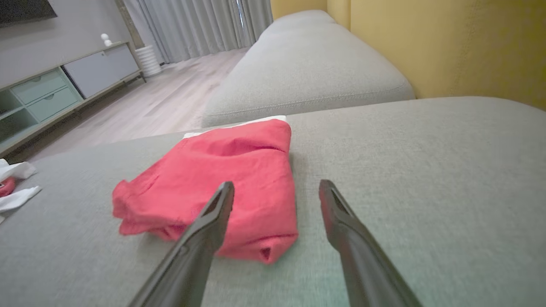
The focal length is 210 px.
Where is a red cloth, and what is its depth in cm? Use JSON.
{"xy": [237, 154], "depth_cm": 21.8}
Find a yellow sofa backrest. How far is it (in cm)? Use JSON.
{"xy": [463, 46], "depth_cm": 37.9}
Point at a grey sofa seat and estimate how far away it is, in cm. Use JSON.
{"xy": [309, 69], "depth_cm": 57.8}
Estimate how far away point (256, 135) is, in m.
0.214
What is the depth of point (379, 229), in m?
0.169
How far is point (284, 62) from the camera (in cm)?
68.0
